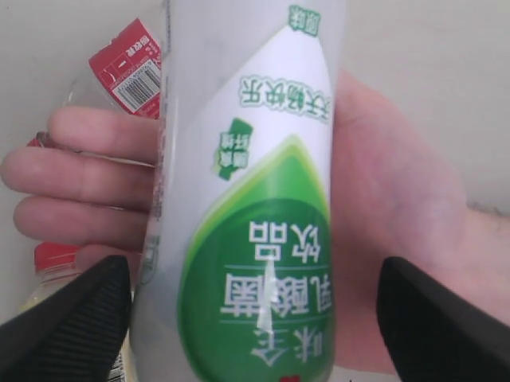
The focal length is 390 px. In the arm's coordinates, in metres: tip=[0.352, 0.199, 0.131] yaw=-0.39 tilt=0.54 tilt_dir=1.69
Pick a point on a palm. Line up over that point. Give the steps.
Palm: at (398, 183)
Going straight down, the gripper lands at: (258, 285)
Gap right in the image ≈ 0.043 m
Gap up in the image ≈ 0.033 m
Image right, in the arm's axes = (cos(yaw), sin(yaw)) = (cos(-0.39), sin(-0.39)) = (0.925, -0.380)
Image up, in the arm's axes = (-sin(yaw), cos(yaw)) = (0.380, 0.925)
Move = gap right × image right + gap up × image up = 0.043 × (0.925, -0.380) + 0.033 × (0.380, 0.925) = (0.052, 0.014) m
Goal = tip + move = (0.352, 0.199) + (0.052, 0.014) = (0.404, 0.213) m
Distance to move = √(0.052² + 0.014²) = 0.054 m
Lined up before moving (within 0.02 m)? 0.054 ≥ 0.02, so no
